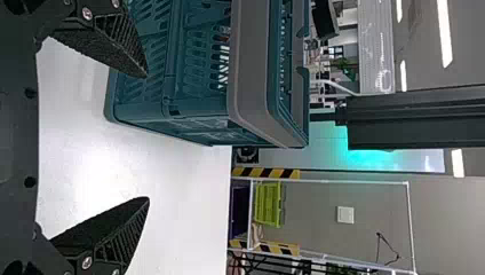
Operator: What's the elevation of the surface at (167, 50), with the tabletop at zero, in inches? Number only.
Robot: 3.8
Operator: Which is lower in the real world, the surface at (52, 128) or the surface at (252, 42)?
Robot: surface at (52, 128)
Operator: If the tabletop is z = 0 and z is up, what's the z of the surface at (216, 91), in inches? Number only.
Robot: 6.6
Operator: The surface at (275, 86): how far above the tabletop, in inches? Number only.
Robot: 9.6
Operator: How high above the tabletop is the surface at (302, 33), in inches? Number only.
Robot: 9.1
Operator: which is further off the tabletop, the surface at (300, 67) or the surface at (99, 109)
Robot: surface at (300, 67)
